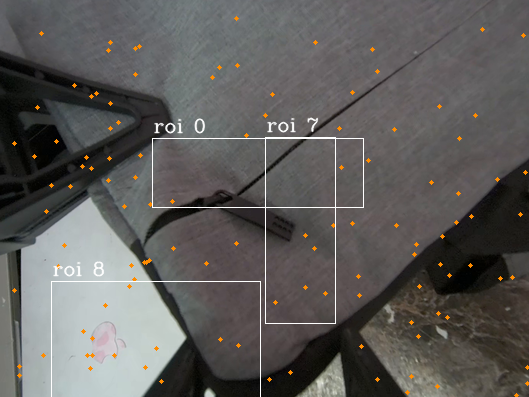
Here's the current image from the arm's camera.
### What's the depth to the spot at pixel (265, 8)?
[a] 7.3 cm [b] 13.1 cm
b

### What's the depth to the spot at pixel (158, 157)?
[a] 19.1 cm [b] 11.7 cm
b

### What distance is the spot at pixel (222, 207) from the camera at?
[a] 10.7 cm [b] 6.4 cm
a

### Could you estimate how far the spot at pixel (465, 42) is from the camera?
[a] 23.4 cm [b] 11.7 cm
b

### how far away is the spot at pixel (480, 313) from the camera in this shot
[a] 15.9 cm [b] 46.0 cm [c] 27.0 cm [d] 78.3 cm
a

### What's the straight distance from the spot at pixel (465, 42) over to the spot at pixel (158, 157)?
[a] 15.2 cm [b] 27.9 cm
a

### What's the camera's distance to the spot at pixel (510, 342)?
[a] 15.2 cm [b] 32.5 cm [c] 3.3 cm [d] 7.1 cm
a

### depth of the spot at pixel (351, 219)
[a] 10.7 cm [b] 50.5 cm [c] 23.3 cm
a

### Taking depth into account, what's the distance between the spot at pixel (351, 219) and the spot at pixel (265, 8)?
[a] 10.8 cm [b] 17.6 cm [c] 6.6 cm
a

